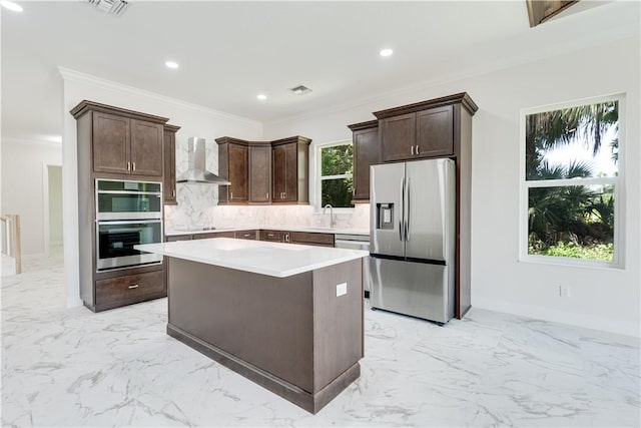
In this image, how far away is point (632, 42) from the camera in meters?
3.05

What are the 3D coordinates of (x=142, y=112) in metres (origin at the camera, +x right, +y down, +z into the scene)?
(-2.38, -1.36, 4.27)

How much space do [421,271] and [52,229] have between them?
38.4 ft

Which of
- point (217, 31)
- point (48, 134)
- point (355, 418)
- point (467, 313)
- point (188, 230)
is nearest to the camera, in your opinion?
point (355, 418)

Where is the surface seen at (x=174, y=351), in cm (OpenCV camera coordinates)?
(-128, 120, 279)

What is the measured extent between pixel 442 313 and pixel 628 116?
8.62 feet

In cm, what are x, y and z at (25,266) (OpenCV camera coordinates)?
(-625, 110, 674)

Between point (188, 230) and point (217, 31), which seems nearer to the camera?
point (217, 31)

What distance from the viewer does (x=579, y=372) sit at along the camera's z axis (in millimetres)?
2410

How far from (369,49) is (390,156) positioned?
3.99ft

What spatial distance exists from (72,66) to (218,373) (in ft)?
12.7

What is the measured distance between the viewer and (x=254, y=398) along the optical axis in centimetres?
211

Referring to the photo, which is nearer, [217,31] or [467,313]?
[217,31]

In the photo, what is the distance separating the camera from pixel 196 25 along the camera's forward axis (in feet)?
9.62

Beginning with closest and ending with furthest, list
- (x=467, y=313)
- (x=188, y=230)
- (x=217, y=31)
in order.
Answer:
(x=217, y=31), (x=467, y=313), (x=188, y=230)

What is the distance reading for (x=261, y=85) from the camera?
442 cm

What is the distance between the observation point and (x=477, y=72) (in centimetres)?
388

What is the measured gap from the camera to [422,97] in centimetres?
434

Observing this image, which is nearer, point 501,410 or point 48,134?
point 501,410

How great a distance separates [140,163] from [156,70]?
1164 millimetres

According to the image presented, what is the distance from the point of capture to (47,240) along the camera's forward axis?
7.95 m

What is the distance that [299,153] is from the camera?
5.52 meters

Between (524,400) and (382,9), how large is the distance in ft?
10.3
